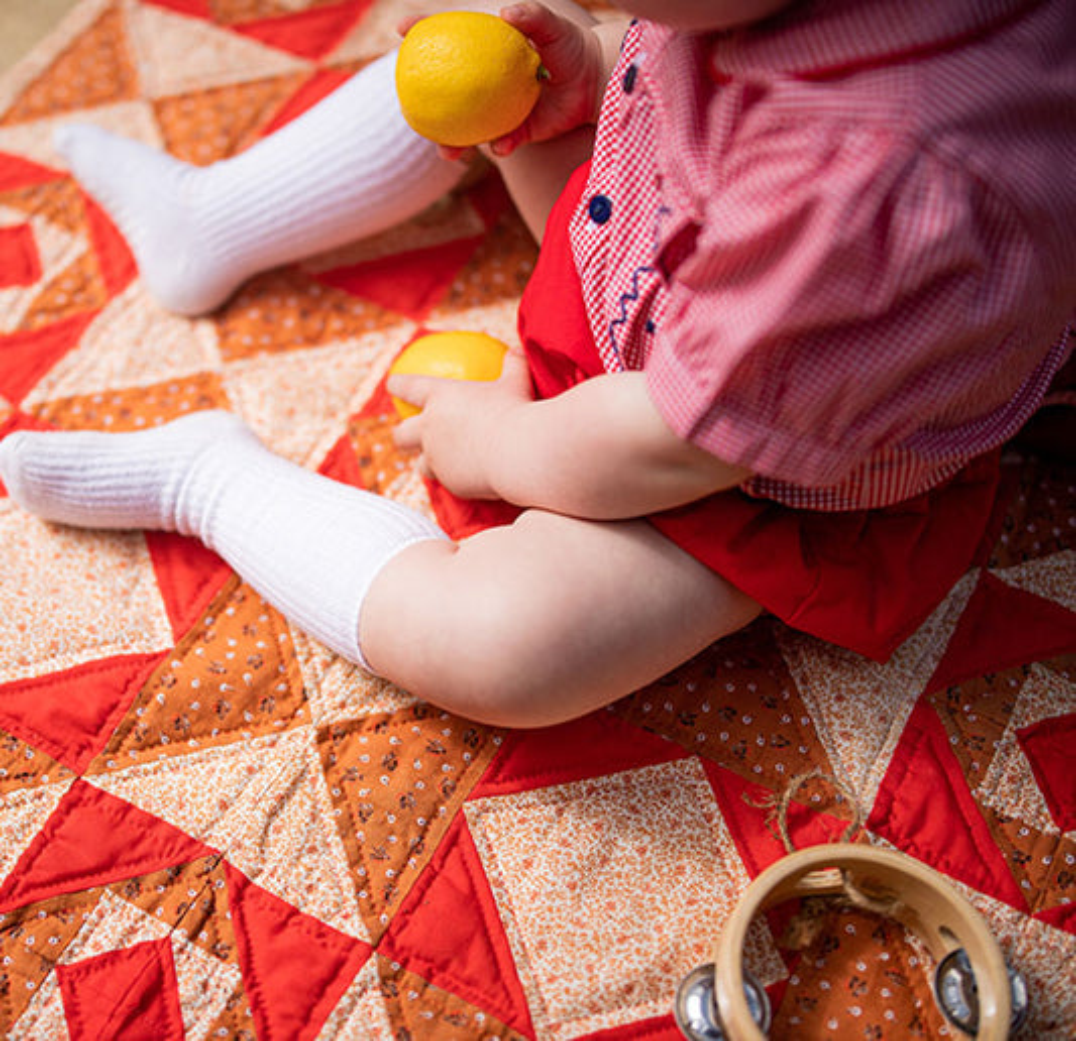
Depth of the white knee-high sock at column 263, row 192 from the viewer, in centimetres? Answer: about 87.3 cm
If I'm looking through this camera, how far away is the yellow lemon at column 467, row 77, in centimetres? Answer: about 72.3 cm
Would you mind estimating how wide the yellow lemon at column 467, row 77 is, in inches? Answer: about 2.4 in
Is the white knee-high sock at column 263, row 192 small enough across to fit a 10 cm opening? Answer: yes
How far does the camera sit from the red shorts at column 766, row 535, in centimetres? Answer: about 70.8 cm
